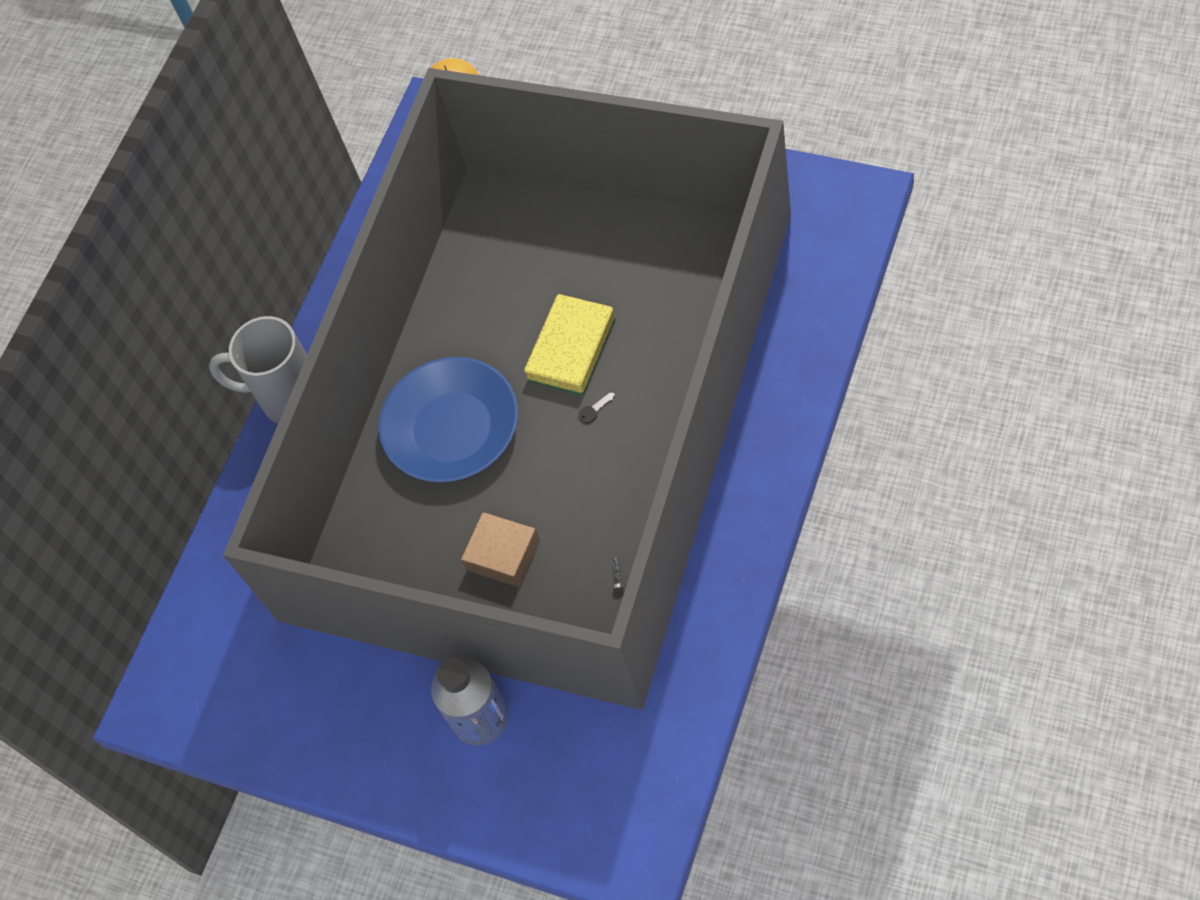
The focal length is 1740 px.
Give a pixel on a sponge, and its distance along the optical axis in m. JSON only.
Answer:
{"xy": [570, 344], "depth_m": 1.885}

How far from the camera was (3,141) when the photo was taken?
3.16 m

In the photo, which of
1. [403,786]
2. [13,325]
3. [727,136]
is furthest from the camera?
[13,325]

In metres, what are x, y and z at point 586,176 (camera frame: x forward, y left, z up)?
(1.987, 0.015, 0.312)

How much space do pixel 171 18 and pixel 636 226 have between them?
5.311 feet

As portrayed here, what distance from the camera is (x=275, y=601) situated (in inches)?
68.94

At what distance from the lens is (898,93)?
9.590 feet

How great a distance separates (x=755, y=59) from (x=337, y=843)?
1.49 m

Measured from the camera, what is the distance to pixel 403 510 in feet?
6.07

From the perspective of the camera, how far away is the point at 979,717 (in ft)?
7.91

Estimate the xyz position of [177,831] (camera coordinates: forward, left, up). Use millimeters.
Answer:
(2366, 575, -519)

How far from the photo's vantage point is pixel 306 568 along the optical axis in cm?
164.6

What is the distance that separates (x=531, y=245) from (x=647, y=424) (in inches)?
10.82

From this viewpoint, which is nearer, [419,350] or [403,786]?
[403,786]

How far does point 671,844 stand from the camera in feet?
5.40

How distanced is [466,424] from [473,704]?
363mm

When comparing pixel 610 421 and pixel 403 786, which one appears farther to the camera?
pixel 610 421

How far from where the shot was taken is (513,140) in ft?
6.45

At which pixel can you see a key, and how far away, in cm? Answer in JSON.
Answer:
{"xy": [594, 409], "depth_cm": 186.9}
